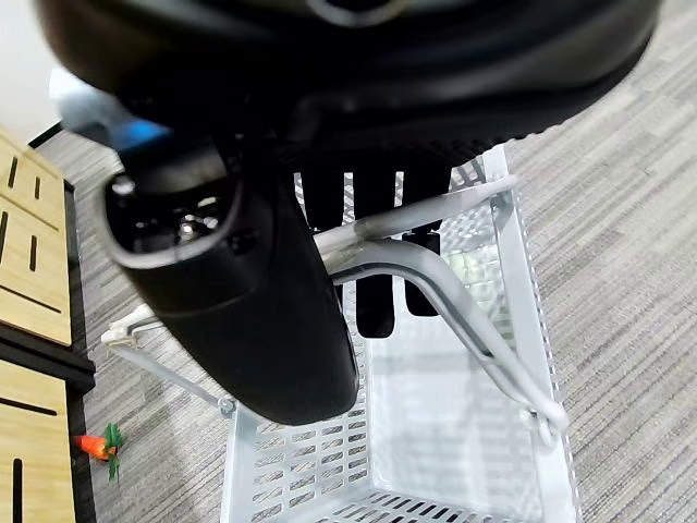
**Question:** From where this photo was taken, how far away is pixel (29, 481)?
**Answer:** 612 millimeters

**Question:** In terms of distance from the camera, by what margin does pixel (622, 258) exceed pixel (612, 475)?
**Answer:** 153 millimeters

**Question:** Does pixel (601, 269) lie farther from the camera than pixel (628, 372)? Return a boolean.
**Answer:** true

**Question:** For pixel (659, 466) and pixel (254, 234), which is farther from the camera?
**Answer:** pixel (659, 466)

**Question:** Estimate the real-world distance between pixel (622, 258) and pixel (659, 466).
**Answer:** 358 millimeters

**Question:** Please estimate how far pixel (601, 269) lies from pixel (29, 481).
**Answer:** 1173 millimeters

